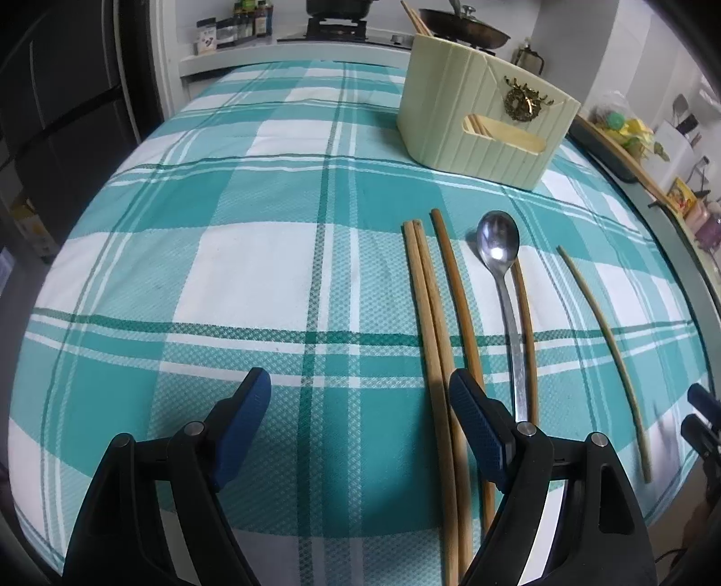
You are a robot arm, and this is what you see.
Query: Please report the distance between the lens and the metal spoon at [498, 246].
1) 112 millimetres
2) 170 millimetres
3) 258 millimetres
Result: 2
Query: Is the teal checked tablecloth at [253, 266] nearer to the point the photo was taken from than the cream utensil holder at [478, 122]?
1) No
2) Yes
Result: 2
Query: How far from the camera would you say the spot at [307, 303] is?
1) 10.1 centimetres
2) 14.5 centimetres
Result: 2
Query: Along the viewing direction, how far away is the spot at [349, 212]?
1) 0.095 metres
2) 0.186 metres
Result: 2
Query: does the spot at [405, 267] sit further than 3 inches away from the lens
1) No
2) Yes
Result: 2
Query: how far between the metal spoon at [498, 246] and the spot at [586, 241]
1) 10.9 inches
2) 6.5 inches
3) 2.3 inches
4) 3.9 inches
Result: 2
